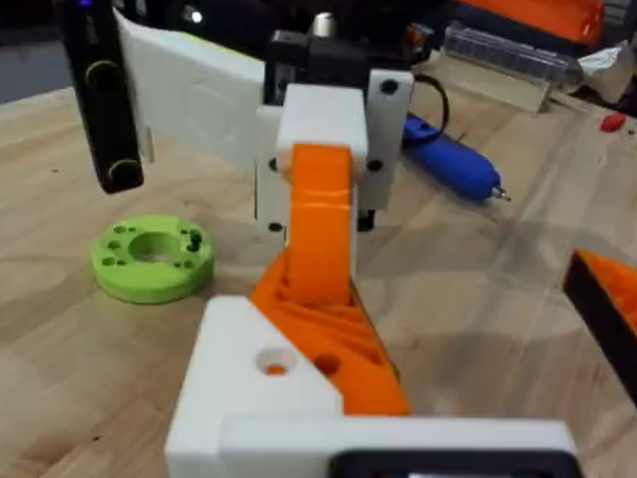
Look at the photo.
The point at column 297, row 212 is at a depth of 15.0 cm.
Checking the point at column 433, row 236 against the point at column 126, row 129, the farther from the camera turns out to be the point at column 433, row 236.
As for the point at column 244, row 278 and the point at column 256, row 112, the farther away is the point at column 244, row 278.
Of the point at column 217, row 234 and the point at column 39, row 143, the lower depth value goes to the point at column 217, row 234.
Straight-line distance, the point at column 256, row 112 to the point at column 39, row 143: 39.0 cm.
